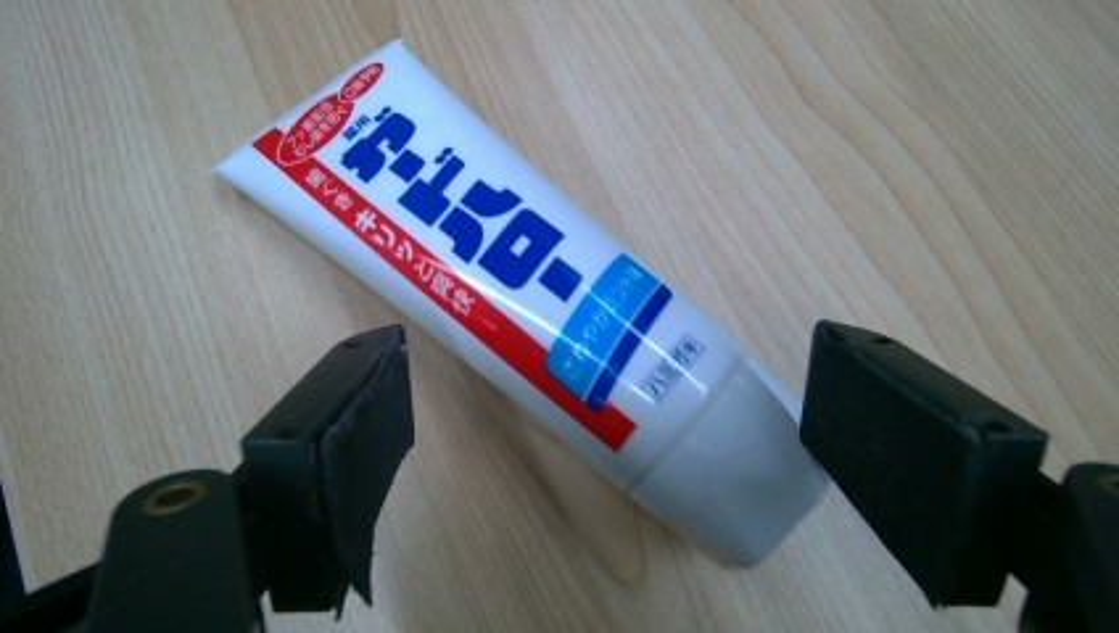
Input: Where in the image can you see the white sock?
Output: This image doesn't seem to have a white sock in it.
